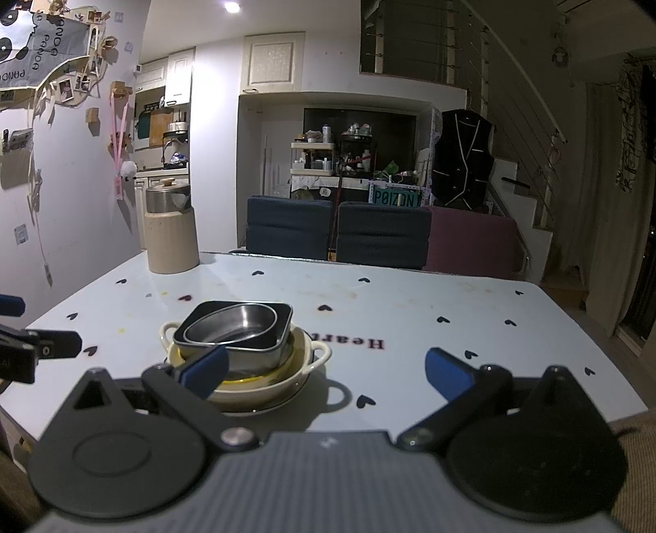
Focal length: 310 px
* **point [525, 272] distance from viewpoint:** 2.055 metres
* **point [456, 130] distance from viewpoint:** 1.693 metres
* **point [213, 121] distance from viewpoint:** 2.017 metres
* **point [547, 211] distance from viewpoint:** 1.793 metres
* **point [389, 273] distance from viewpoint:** 0.783 metres
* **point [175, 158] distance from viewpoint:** 2.253 metres
